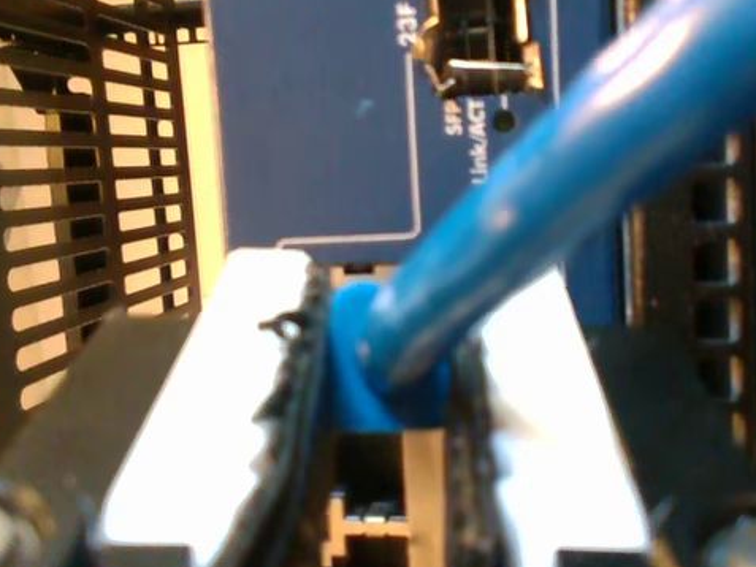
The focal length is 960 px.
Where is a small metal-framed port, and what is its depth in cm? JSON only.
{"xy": [474, 48], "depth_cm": 10.3}
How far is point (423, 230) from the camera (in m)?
0.106
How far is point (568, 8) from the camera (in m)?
0.102
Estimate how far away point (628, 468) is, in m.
0.069
